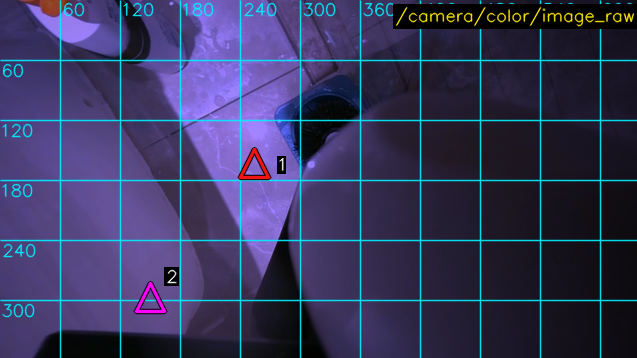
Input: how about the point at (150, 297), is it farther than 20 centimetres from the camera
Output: Yes
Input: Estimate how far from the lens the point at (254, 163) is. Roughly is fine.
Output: 55 centimetres
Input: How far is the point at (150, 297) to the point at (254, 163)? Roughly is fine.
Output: 25 centimetres
